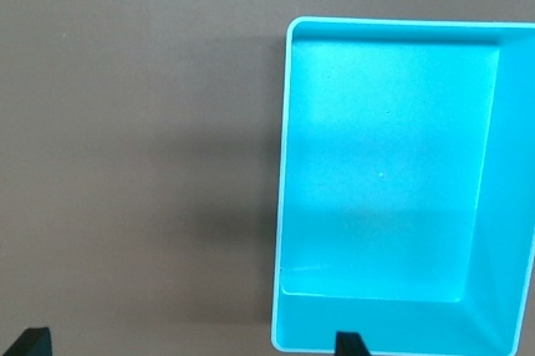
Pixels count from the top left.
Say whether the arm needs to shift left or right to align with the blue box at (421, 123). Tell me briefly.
Right, I think.
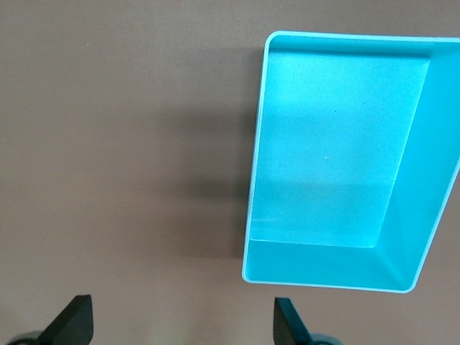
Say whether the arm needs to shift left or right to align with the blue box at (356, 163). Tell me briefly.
Right, I think.
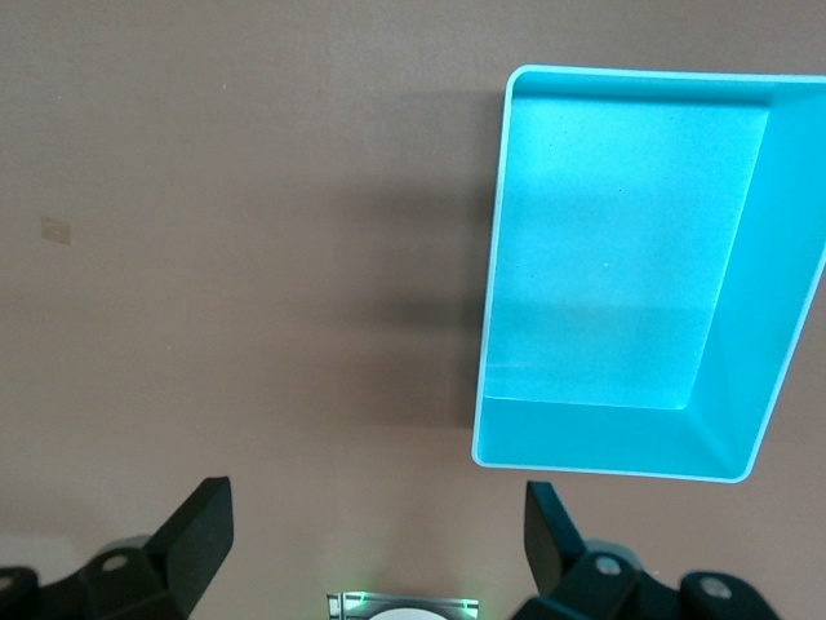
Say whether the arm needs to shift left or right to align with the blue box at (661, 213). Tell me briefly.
Right, I think.
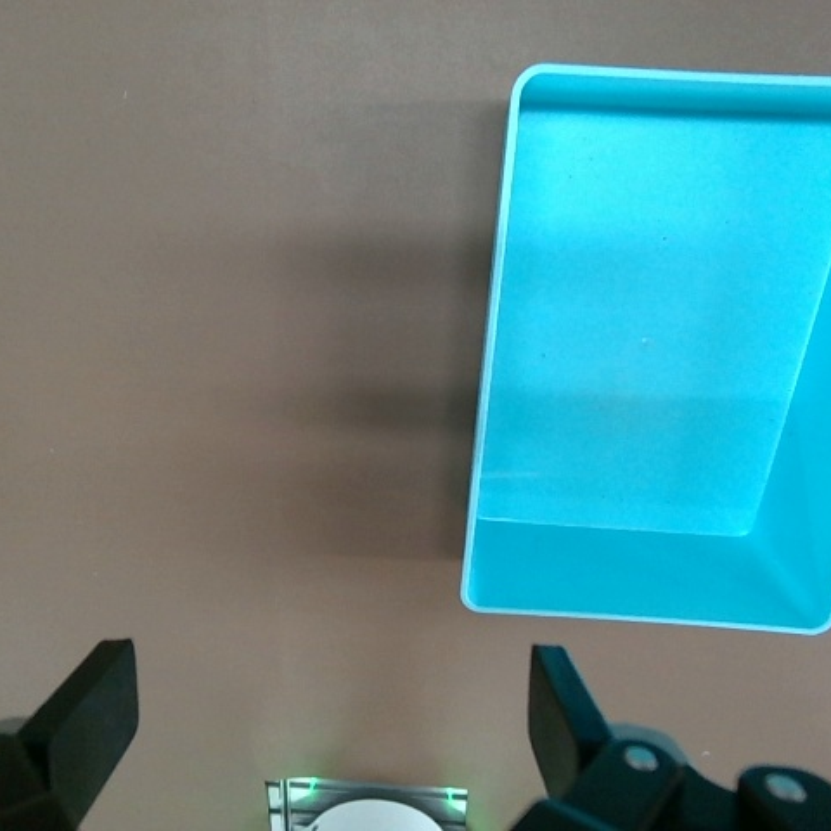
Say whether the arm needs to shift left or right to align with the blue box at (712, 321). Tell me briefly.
Right, I think.
